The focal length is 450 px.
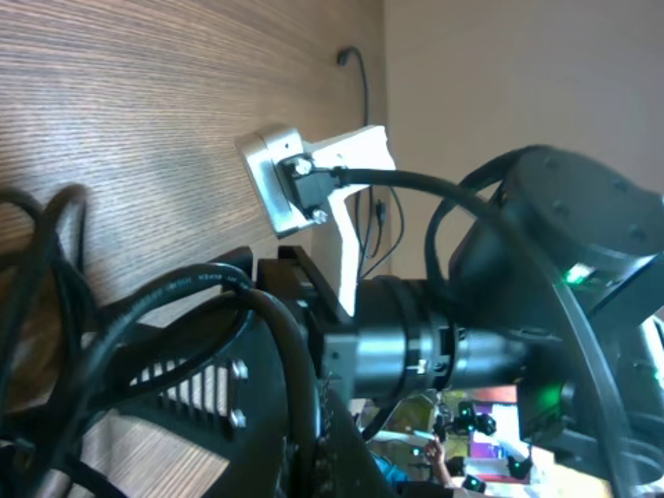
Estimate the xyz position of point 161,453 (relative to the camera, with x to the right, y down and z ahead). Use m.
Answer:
(-0.101, 0.120, 0.257)

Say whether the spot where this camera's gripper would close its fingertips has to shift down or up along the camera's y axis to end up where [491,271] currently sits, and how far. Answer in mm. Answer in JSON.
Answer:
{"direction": "up", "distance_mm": 25}

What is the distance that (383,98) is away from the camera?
2.784 ft

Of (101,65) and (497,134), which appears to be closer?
(101,65)

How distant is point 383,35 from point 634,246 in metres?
0.79

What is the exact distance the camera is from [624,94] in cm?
78.0

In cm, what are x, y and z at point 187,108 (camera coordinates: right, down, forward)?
(-9.1, -8.8, 27.6)

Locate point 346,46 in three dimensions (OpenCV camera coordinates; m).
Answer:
(0.019, -0.273, 0.606)

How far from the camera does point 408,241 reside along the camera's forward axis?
37.40 inches

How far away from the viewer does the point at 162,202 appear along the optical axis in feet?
0.84

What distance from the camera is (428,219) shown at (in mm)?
927

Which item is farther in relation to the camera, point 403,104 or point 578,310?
point 403,104

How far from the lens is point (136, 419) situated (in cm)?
23.8

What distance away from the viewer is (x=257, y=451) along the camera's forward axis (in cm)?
6.4

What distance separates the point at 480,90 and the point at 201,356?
816 mm

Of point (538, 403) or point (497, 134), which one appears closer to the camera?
point (538, 403)

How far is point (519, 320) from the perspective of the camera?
185 mm

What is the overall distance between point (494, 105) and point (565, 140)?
13.8 cm

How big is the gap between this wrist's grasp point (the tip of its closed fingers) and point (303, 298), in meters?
0.09

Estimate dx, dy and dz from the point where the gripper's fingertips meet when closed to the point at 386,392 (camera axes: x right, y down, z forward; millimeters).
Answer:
(30, 31, 109)

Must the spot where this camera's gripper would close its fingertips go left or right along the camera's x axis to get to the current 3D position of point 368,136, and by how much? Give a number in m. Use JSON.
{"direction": "right", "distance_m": 0.020}

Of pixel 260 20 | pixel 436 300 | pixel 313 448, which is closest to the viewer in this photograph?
pixel 313 448

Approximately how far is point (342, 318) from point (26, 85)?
6.20 inches

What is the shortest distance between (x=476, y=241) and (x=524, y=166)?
34mm

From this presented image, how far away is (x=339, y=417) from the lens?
7.7 centimetres

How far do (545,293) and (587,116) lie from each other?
77.8 cm

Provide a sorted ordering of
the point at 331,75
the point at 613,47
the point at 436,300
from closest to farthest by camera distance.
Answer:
1. the point at 436,300
2. the point at 331,75
3. the point at 613,47
